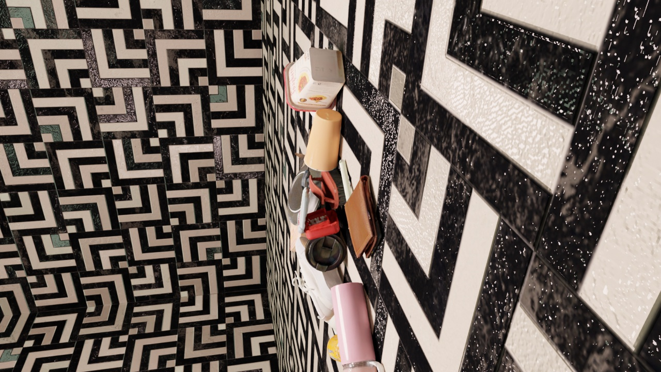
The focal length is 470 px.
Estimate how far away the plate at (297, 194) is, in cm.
124.6
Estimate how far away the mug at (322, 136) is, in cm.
104.9
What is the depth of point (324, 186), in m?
1.02
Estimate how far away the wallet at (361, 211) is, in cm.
85.9
